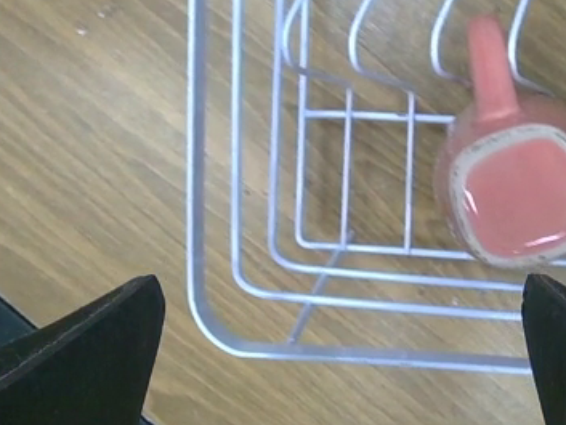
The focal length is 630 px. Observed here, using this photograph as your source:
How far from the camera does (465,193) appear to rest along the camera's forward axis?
19.1 centimetres

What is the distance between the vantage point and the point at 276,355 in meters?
0.208

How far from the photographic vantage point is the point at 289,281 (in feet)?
1.075

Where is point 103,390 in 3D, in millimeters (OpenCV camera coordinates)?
(-33, 33, 122)

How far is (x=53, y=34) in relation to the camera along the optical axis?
0.336 metres

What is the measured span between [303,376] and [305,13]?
0.184 meters

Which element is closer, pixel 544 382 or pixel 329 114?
pixel 544 382

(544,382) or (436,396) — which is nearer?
(544,382)

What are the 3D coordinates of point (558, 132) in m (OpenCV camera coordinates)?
(0.083, -0.024, 0.181)

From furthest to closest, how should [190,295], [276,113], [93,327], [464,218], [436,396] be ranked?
[436,396], [276,113], [190,295], [464,218], [93,327]

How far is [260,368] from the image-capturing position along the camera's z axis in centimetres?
33.9

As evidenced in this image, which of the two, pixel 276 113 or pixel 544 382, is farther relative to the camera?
pixel 276 113

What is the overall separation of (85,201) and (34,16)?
9.7cm

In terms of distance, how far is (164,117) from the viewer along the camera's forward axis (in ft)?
1.081

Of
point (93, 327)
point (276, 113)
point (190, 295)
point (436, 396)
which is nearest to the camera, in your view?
point (93, 327)

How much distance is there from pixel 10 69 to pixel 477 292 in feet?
0.873

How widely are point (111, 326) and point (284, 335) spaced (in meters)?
0.215

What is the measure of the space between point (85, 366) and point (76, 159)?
0.812 feet

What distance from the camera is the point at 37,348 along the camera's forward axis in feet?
0.345

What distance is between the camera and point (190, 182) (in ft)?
0.699

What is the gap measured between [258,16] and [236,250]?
0.114 meters

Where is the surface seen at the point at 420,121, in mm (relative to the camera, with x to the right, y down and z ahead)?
(67, -44, 300)

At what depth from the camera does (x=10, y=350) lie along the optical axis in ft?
0.348
